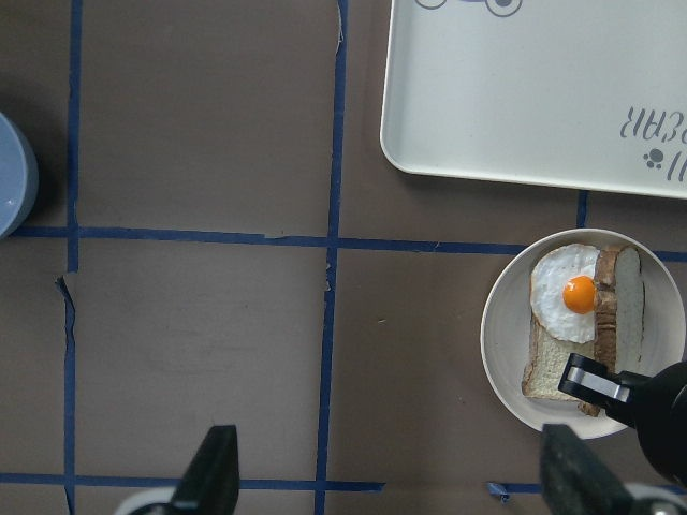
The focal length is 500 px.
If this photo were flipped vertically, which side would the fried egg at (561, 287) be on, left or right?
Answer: Right.
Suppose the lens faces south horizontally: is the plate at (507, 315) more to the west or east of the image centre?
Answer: West.
